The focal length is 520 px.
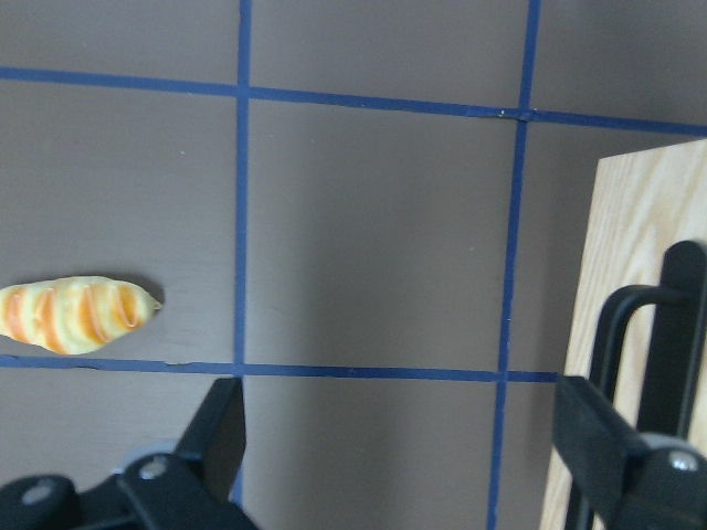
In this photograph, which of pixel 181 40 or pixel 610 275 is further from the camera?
pixel 181 40

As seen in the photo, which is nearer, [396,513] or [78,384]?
[78,384]

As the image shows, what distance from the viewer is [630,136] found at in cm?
46.3

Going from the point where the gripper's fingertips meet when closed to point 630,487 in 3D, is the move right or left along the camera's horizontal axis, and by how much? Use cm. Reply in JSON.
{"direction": "right", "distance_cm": 4.4}

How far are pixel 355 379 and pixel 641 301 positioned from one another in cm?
27.5

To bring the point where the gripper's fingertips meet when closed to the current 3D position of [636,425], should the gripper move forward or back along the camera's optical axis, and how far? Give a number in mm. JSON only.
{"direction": "forward", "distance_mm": 106}

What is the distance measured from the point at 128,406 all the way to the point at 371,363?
21.8cm

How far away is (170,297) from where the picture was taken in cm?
44.7

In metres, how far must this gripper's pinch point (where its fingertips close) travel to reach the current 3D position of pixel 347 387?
0.319

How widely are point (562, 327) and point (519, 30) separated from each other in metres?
0.268

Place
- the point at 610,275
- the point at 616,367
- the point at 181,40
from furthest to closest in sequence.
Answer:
1. the point at 181,40
2. the point at 610,275
3. the point at 616,367

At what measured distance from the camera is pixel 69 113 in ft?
1.390

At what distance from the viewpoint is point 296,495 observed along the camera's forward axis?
477 mm

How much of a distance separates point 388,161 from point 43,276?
0.309 m

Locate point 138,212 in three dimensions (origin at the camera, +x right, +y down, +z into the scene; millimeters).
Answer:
(-190, -43, 437)

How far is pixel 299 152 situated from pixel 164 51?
13.7 centimetres

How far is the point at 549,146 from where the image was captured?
1.504 feet

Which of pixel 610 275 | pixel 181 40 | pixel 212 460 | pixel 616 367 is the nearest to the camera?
pixel 212 460

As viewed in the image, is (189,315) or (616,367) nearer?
(616,367)

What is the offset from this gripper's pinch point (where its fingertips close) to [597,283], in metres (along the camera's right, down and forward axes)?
(0.154, -0.024, 0.205)

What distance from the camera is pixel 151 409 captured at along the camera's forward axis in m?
0.457

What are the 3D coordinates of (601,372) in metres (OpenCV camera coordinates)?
(0.116, 0.053, 0.250)

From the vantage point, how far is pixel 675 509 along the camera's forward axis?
8.6cm

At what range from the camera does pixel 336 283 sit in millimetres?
457

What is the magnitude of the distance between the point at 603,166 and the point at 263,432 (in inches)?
14.15

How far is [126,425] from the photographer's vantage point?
1.498ft

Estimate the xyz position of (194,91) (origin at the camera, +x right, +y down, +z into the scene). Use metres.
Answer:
(-0.140, -0.143, 0.430)
